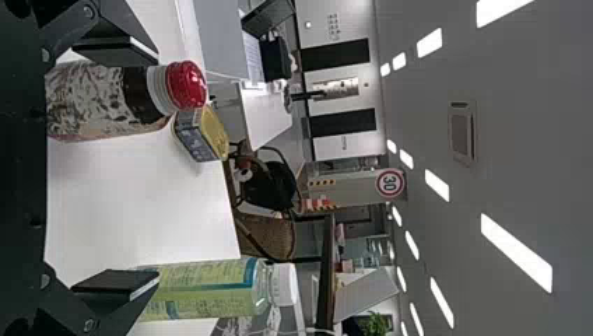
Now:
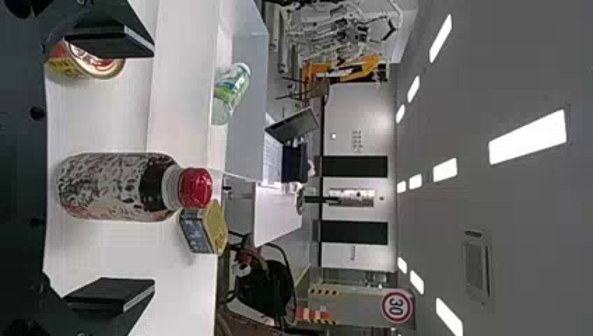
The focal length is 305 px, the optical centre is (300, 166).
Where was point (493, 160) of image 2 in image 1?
[480, 22]
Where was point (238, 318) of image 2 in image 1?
[250, 217]
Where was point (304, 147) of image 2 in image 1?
[281, 40]
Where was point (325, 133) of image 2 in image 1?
[298, 23]
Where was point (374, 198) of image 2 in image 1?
[358, 85]
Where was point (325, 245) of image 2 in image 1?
[316, 140]
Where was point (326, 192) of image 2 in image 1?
[310, 87]
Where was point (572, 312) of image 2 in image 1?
[546, 159]
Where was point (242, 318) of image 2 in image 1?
[254, 217]
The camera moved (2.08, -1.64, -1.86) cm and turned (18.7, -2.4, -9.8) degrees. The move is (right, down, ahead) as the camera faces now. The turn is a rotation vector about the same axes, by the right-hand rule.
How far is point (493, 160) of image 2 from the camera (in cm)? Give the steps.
Match in image 1: (480, 22)
Lens distortion: small
Without the rotation = (480, 22) rotated by (-18.7, 2.4, 9.8) degrees = (496, 159)
Disparity in x = 496 − 493 = 3 px, too small to triangulate
Depth by eye ≈ 339.1 cm
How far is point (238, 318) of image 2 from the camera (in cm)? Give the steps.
Match in image 1: (250, 217)
Lens distortion: small
Without the rotation = (250, 217) rotated by (-18.7, 2.4, 9.8) degrees = (240, 318)
Disparity in x = 240 − 238 = 2 px, too small to triangulate
Depth by eye ≈ 156.3 cm
